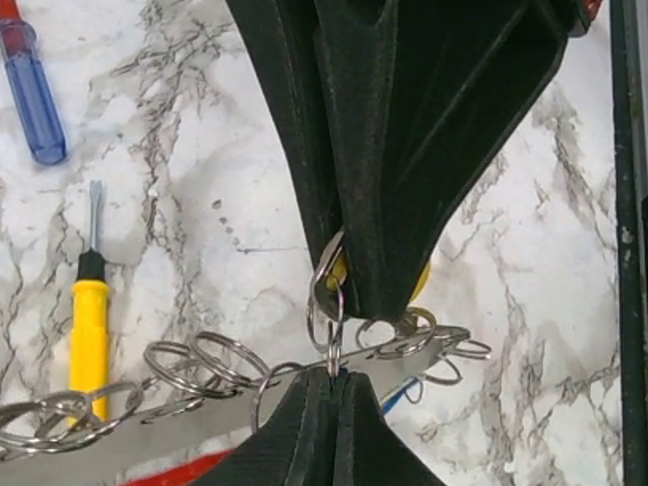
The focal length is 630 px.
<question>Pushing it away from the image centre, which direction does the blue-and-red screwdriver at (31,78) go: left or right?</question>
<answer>left</answer>
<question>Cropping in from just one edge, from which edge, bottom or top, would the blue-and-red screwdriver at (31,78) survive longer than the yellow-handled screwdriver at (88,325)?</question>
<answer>bottom</answer>
